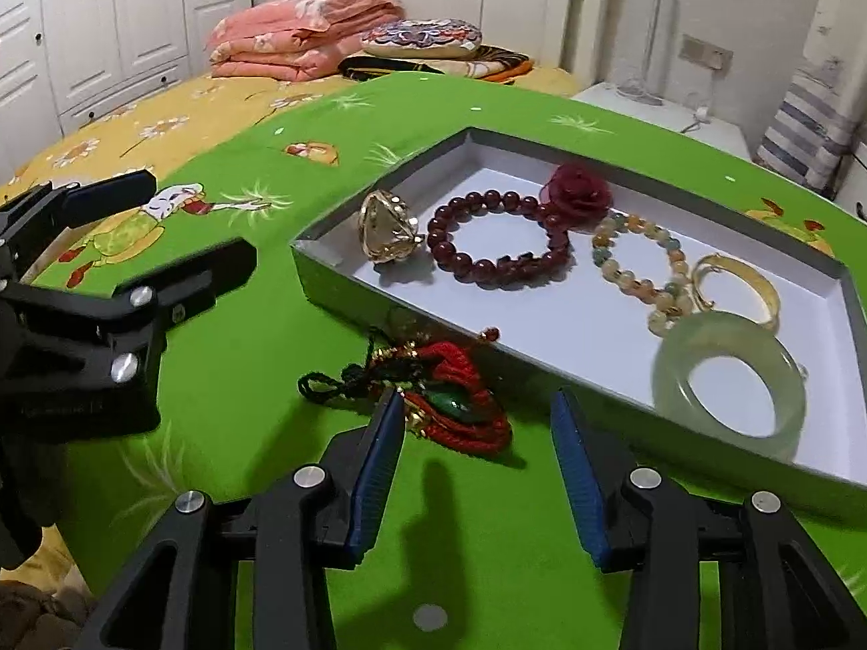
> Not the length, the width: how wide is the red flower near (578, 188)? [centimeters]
4.1 cm.
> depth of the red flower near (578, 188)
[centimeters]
23.8 cm.
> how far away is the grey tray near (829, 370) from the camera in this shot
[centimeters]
17.1 cm.
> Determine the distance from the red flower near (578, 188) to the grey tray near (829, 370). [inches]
7.5 in.
